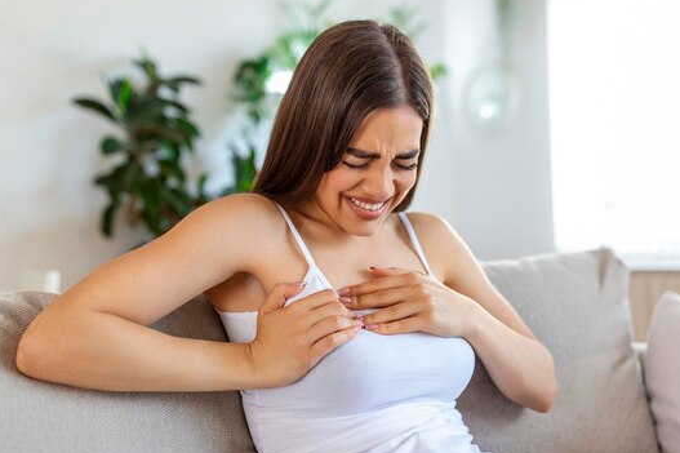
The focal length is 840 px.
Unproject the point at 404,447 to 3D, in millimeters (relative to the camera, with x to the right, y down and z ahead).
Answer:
(98, 334, 1267)

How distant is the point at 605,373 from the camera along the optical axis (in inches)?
67.9

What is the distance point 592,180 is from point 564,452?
3.04 m

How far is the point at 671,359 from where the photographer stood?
1702mm

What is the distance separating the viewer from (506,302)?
1608mm

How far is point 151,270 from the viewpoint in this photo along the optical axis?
1.20m

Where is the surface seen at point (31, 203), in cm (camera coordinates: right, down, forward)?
(-140, -11, 383)

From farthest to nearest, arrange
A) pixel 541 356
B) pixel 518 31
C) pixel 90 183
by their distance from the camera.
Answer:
pixel 518 31 → pixel 90 183 → pixel 541 356

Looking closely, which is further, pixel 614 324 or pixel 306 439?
pixel 614 324

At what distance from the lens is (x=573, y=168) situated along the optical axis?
4557mm

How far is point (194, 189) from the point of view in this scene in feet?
14.1

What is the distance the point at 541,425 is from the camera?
5.30 ft

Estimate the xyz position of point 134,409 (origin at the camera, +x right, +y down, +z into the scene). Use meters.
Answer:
(-0.30, 0.27, 1.23)

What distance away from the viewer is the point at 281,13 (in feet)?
15.2

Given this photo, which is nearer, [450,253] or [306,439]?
[306,439]

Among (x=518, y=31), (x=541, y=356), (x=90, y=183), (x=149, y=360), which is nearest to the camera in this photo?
(x=149, y=360)

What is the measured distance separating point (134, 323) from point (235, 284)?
221mm

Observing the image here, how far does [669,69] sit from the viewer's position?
13.2 feet

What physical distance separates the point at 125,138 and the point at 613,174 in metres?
2.48

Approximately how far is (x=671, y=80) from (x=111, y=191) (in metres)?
2.69

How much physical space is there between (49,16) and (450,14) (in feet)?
8.30

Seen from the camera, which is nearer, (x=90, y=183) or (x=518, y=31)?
(x=90, y=183)

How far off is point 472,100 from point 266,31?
1.38m
